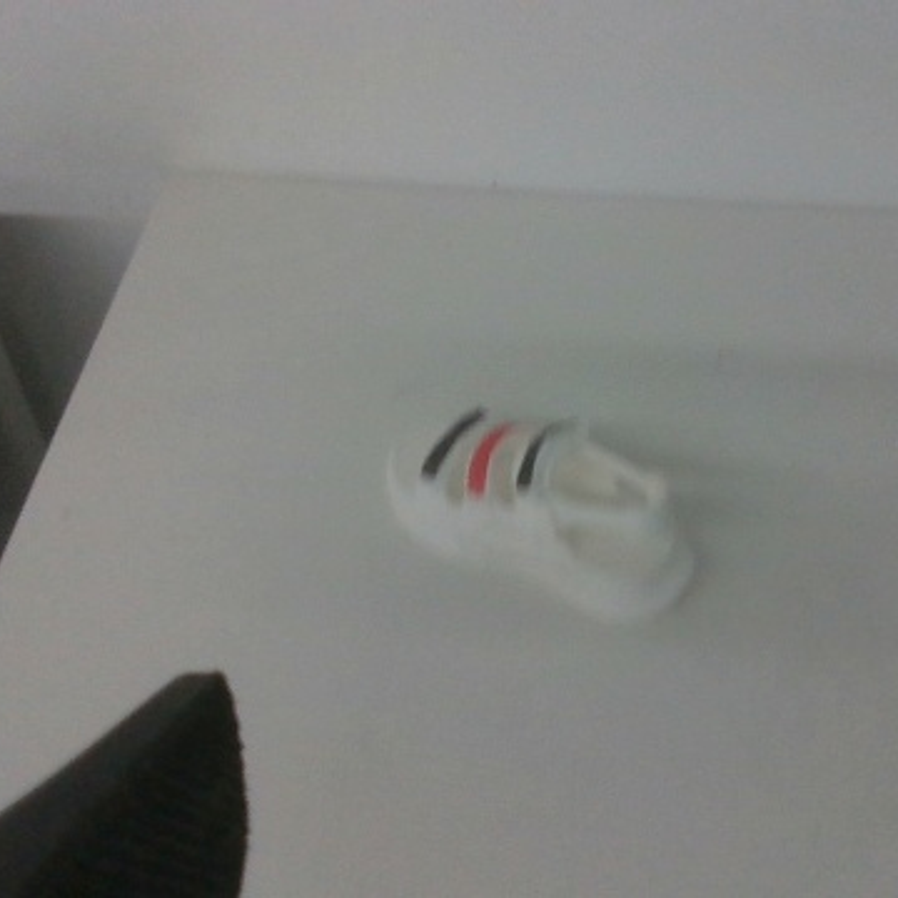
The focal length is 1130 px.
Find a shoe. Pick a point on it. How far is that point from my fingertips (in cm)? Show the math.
Where the fingertips would meet: at (606, 726), depth ≈ 11.9 cm
Shoe: at (540, 510), depth ≈ 40.6 cm
Ahead = object depth - fingertip depth = 40.6 - 11.9 = 28.7 cm
Right of the fingertips ≈ -1.5 cm
Down from the fingertips ≈ -0.9 cm
Straight-line distance = √(ahead² + right² + down²) = √(28.7² + (-1.5)² + (-0.9)²) = 28.8 cm
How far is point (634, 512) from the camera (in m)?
0.42
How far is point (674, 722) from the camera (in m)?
0.40
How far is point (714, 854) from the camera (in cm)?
36.8
